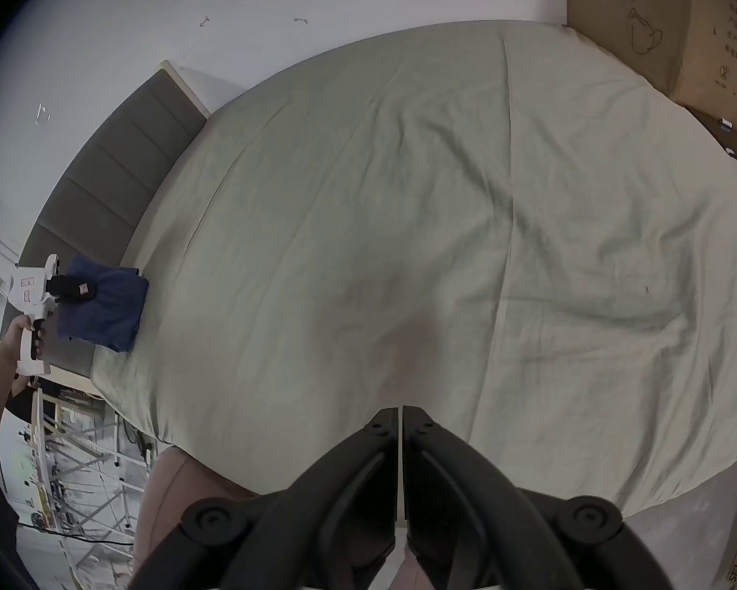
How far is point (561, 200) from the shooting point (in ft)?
0.65

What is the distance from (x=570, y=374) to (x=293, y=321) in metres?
0.24

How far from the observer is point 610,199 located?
6.97 inches

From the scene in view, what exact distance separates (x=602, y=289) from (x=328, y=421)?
249 millimetres

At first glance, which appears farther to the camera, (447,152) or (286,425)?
(447,152)

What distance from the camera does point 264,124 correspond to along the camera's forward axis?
0.51 m

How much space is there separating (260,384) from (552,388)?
251 millimetres

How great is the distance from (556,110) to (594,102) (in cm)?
9.1

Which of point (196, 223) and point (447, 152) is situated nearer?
point (447, 152)

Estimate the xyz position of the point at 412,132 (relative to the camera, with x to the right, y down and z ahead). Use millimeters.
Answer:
(53, -211, 302)

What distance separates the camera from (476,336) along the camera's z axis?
0.607 feet

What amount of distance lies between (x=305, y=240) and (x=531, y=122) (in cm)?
31.5

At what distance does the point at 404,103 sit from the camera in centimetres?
34.2

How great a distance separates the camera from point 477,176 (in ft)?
0.79

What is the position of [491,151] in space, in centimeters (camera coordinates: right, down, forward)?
(13.2, -16.0, 24.6)

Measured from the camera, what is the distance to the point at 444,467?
0.06 meters

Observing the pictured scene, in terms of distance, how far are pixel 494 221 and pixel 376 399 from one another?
0.18 m

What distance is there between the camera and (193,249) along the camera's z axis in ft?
1.27

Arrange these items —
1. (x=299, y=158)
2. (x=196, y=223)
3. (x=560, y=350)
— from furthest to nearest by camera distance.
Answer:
(x=196, y=223), (x=299, y=158), (x=560, y=350)

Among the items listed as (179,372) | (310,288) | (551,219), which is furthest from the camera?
(179,372)

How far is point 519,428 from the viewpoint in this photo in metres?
0.15

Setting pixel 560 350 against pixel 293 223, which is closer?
pixel 560 350

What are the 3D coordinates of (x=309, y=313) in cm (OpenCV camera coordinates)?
(-5.6, 1.7, 24.7)
